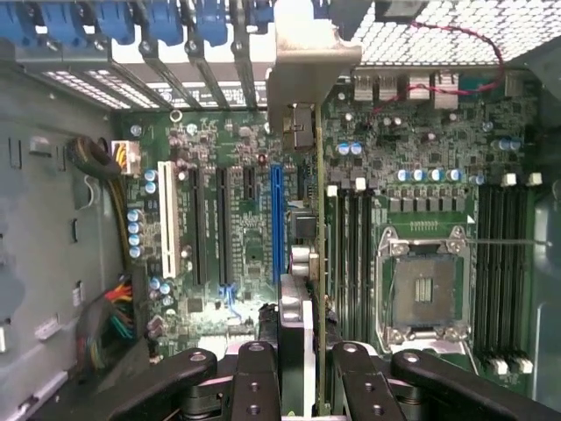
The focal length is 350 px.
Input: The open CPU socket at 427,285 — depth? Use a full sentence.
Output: The range from the camera to the open CPU socket at 427,285 is 0.275 metres.
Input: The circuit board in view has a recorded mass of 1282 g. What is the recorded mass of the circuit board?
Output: The recorded mass of the circuit board is 1282 g.
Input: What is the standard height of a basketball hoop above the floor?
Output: 10 feet (about 3.05 metres)
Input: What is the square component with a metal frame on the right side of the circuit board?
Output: It is a processor socket.
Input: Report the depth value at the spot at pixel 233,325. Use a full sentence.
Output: The distance from the camera to the spot at pixel 233,325 comes out to 0.272 metres.
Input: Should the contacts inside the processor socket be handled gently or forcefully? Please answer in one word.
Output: Gently
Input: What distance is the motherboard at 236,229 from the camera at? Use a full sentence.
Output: The motherboard at 236,229 has a depth from the camera of 0.267 metres.
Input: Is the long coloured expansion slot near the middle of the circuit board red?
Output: No, it is blue.
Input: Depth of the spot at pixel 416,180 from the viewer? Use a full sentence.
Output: From where the picture was taken, the spot at pixel 416,180 is about 0.263 metres away.
